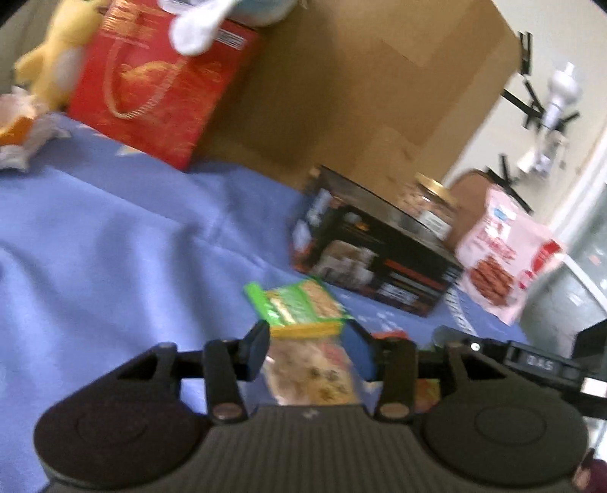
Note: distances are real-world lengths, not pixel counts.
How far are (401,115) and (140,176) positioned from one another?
1.332 feet

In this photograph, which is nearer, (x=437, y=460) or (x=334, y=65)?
(x=437, y=460)

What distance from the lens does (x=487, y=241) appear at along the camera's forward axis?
50.0 cm

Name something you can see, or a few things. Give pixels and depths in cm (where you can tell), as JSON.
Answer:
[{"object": "pink snack bag", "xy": [505, 253], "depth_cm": 47.7}, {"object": "red box", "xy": [151, 87], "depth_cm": 24.5}, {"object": "black box", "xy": [373, 251], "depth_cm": 27.5}, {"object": "blue cloth", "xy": [113, 247], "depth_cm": 16.7}, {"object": "large cardboard box", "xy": [364, 83], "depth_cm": 38.2}, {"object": "yellow plush", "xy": [61, 49]}]

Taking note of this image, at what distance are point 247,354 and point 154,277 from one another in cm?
10.9

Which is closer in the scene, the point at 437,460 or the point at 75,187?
the point at 437,460

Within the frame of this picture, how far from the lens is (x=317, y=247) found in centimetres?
26.5

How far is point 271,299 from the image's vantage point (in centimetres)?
20.2

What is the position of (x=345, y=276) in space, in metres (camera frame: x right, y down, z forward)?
(0.036, 0.016, 0.287)

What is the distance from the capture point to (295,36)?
328 millimetres

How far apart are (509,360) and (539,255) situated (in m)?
0.460

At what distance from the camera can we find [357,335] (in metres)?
0.119

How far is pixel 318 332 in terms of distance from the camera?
18.7 centimetres

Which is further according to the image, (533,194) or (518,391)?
(533,194)

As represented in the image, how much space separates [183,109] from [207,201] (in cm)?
12.2

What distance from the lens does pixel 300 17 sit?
12.17 inches

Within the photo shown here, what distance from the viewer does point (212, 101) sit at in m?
0.273

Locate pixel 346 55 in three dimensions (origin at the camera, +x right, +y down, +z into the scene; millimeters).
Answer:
(56, -318, 353)
